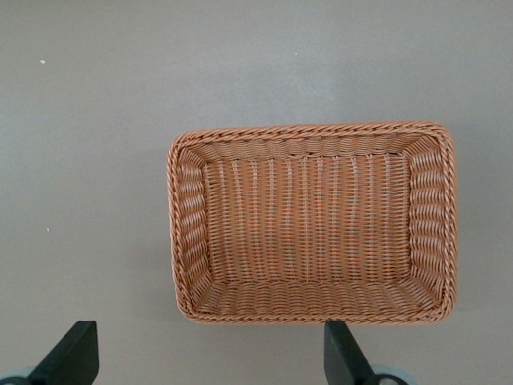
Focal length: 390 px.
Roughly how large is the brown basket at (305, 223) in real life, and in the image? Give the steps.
True size ≈ 33.8 cm
Edge pixels: (171, 229), (456, 221)
Size in pixels = √((456 − 171)² + (229 − 221)²) = 285 px
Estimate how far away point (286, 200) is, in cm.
51.8
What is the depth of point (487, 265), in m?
0.500
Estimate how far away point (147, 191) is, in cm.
54.1
